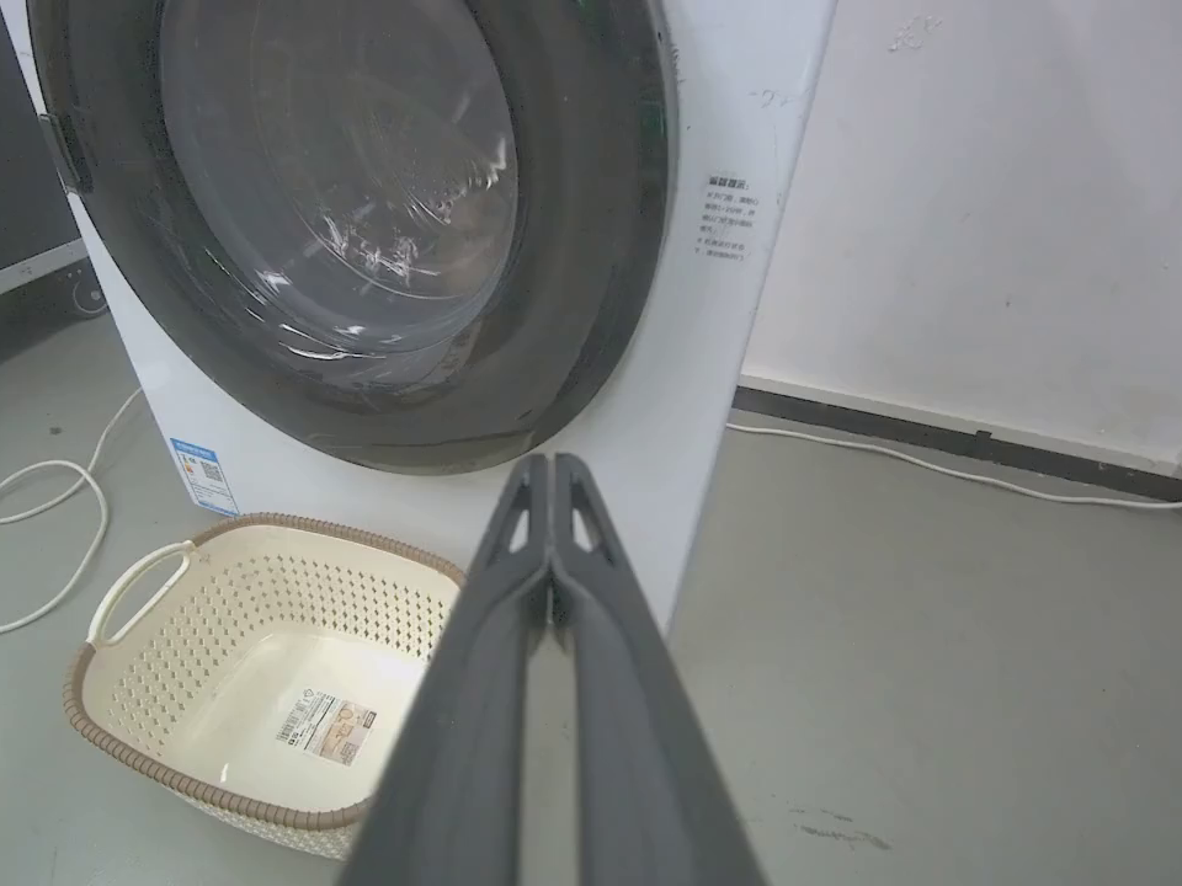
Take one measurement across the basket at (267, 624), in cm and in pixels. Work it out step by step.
True size ≈ 25.2 cm
Opposite edges: (191, 803), (311, 521)
Size in pixels = √((311 − 191)² + (803 − 521)²) = 306 px
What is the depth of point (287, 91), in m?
0.436
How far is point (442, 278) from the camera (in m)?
0.481
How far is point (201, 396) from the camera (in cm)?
62.9
